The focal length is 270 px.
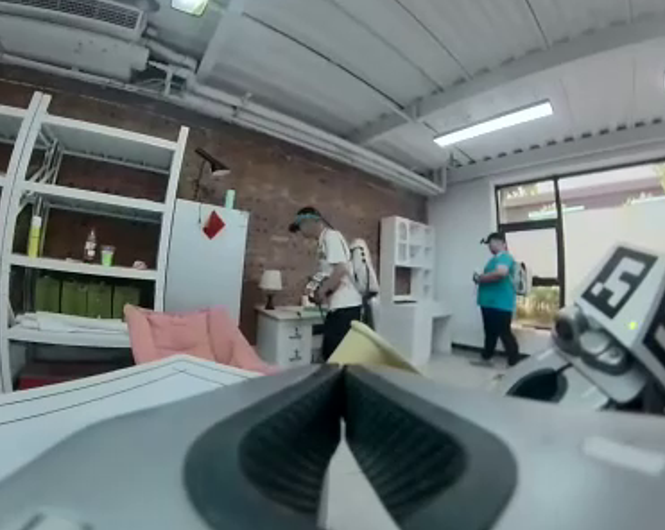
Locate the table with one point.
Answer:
(61, 410)

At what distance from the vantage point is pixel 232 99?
6.781 ft

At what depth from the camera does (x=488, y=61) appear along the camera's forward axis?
1.789 m

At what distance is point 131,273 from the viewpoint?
147.6 centimetres

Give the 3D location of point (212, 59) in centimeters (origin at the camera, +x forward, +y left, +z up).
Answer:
(176.8, 102.5, 168.8)

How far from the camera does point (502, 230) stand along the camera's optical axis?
3957 mm

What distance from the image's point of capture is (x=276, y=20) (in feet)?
5.155

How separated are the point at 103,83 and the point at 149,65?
441mm

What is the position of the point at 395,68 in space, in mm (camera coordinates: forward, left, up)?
(2064, -580, 1802)

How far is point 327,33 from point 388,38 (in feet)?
1.646

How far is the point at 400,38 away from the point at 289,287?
2.658 m

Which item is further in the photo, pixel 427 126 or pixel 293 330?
pixel 427 126

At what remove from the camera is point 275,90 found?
247.1 centimetres

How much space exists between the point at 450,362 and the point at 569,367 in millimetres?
3907

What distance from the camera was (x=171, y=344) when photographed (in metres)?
1.356

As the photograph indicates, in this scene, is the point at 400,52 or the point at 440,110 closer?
the point at 400,52

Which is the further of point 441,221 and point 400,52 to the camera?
point 441,221

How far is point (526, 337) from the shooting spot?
3.489 metres

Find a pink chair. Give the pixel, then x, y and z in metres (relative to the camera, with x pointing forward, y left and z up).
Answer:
[187,337], at (1.467, 0.841, -0.437)
